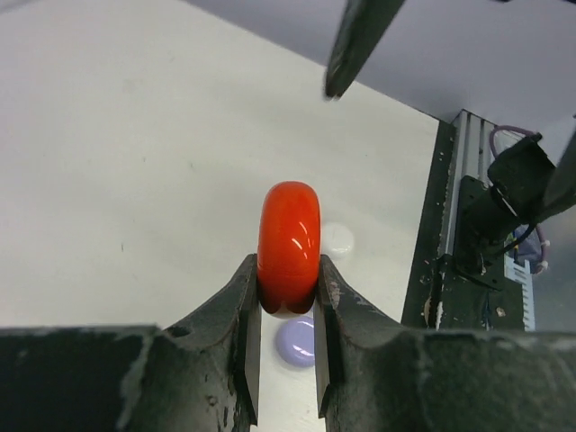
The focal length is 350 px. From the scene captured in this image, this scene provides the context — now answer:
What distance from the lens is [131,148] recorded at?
0.438m

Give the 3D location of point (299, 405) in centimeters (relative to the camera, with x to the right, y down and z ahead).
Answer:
(0.5, 17.3, 31.7)

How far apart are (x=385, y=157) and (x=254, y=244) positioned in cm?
27.6

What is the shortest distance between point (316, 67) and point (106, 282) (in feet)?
1.720

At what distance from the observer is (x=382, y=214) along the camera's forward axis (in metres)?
0.484

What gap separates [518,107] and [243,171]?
22.05 inches

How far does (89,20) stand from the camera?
22.37 inches

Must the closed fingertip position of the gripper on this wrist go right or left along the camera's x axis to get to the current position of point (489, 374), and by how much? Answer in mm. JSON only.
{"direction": "right", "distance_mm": 20}

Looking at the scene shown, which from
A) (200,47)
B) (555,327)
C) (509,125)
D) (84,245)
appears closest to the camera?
(84,245)

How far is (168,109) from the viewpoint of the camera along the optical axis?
0.495 m

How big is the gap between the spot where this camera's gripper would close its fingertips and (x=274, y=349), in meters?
0.222

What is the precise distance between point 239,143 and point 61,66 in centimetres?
27.6

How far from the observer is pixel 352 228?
455 millimetres

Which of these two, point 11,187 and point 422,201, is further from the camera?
point 422,201

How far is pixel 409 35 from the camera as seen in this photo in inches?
25.47

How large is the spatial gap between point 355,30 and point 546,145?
76.8 centimetres

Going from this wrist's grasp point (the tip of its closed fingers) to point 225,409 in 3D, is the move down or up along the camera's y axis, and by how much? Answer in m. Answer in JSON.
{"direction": "down", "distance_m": 0.018}

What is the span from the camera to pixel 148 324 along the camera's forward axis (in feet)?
1.061

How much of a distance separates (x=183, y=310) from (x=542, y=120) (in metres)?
0.726

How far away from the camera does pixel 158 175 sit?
0.424 m

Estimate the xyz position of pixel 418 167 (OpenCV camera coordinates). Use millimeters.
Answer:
(201, -76, 565)

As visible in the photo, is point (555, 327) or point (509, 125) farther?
point (509, 125)

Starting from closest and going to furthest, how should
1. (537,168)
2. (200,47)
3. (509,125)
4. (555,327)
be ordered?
(537,168) → (555,327) → (200,47) → (509,125)

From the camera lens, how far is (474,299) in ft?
1.427

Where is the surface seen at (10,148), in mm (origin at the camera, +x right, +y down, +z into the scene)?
(-321, -76, 394)

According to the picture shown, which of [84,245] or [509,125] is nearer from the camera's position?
[84,245]

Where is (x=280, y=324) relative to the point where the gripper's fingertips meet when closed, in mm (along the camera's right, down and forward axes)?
(-11, 92, 207)
